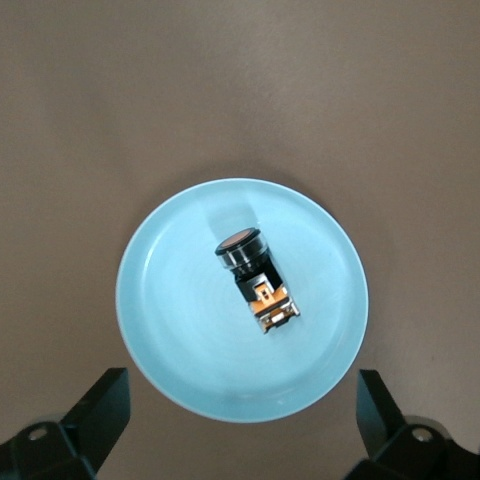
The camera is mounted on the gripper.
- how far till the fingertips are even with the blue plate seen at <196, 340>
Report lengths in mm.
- 141 millimeters
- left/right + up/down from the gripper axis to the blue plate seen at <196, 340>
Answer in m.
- 0.046 meters left and 0.027 meters down
